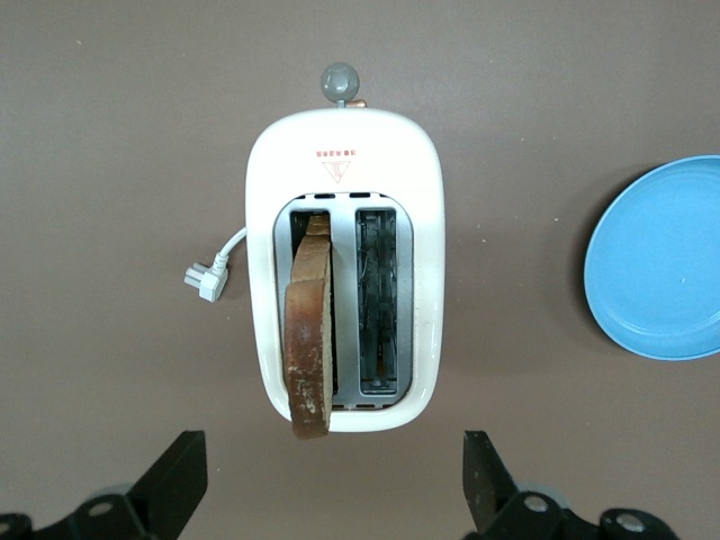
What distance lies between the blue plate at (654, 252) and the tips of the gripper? 15.9 in.
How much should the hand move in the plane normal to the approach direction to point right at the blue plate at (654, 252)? Right 11.6 in; up 2.4 in.
